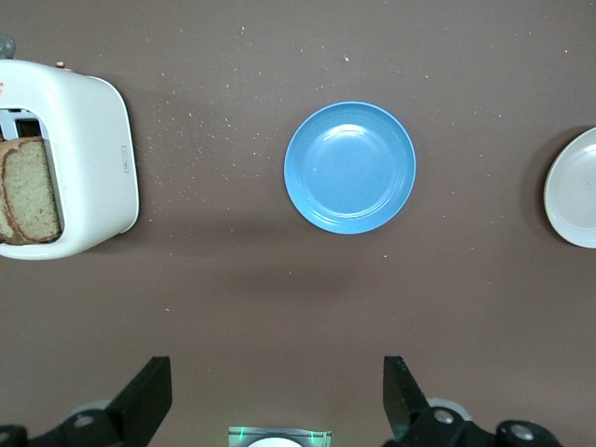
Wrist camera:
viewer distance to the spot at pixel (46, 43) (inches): 20.2
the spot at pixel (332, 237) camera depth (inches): 23.3
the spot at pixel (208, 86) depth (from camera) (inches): 20.9
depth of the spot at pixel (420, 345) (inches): 25.4
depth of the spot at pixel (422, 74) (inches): 21.0
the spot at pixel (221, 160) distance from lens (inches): 22.0
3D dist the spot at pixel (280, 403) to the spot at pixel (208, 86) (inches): 22.2
